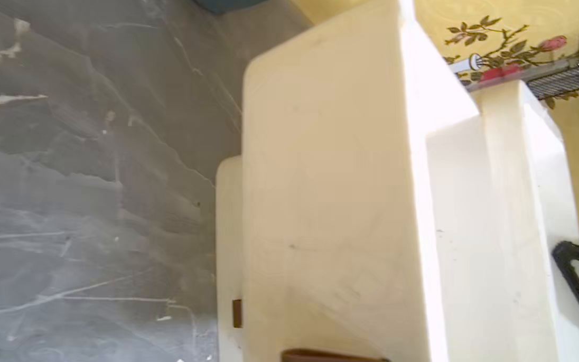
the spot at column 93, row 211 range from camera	24 centimeters
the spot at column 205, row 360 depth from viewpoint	30 centimeters
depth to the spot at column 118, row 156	26 centimeters
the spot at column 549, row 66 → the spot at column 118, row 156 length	81 centimeters
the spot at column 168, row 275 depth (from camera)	28 centimeters
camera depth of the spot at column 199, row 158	33 centimeters
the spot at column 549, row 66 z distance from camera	71 centimeters
